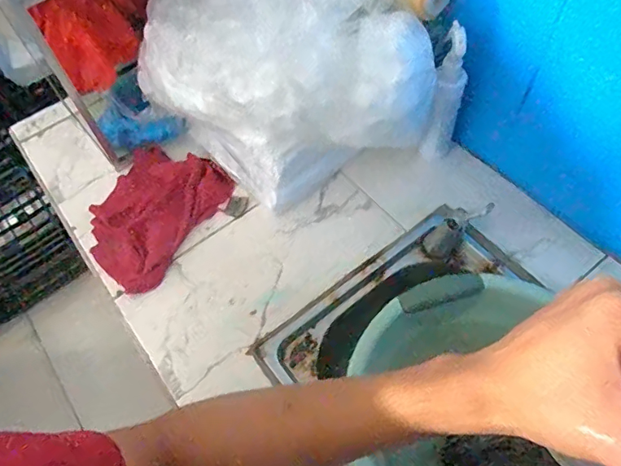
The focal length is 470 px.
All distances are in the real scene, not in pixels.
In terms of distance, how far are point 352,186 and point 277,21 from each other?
324 millimetres

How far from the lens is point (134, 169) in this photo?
81.5cm

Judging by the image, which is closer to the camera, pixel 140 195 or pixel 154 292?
pixel 154 292

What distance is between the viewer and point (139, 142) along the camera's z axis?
0.81 metres

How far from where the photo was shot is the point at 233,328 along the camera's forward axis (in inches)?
26.14

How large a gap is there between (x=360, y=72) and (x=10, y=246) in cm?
157.7

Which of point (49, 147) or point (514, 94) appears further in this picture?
point (49, 147)

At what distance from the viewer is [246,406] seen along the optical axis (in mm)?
320

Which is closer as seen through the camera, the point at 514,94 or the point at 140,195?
the point at 514,94

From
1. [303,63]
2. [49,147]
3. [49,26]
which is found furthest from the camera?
[49,147]

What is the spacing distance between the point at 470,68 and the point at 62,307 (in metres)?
1.56

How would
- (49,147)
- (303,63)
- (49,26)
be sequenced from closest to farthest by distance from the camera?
(303,63), (49,26), (49,147)

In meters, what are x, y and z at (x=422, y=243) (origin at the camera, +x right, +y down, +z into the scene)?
(0.173, 0.016, 0.727)

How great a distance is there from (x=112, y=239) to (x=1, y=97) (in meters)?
1.44

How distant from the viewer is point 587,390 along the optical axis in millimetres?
206

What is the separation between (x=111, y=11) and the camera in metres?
0.65

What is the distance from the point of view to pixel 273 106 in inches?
22.38

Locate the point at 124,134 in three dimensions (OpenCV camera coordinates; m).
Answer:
(-0.321, -0.170, 0.813)

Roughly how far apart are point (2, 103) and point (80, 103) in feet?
3.84

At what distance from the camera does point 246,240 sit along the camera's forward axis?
2.418 feet

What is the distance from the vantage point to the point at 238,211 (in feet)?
2.51

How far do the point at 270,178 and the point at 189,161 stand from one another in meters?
0.18

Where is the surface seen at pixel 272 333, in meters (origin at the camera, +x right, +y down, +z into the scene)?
(-0.053, 0.140, 0.656)
